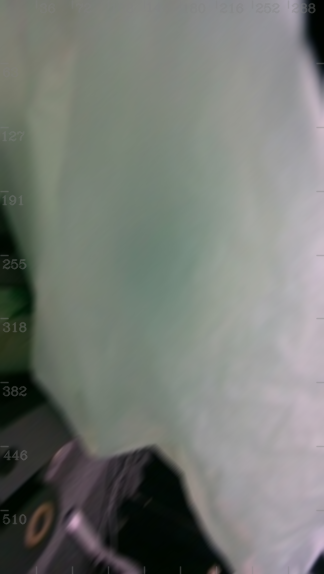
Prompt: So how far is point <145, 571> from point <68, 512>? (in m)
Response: Approx. 0.60 m.

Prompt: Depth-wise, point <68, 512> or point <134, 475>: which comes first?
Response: Point <68, 512>.

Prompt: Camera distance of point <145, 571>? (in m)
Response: Approx. 1.60 m.

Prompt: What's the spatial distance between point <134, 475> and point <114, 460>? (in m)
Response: Approx. 0.30 m.

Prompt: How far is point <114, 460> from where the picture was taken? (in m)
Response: Approx. 1.76 m.

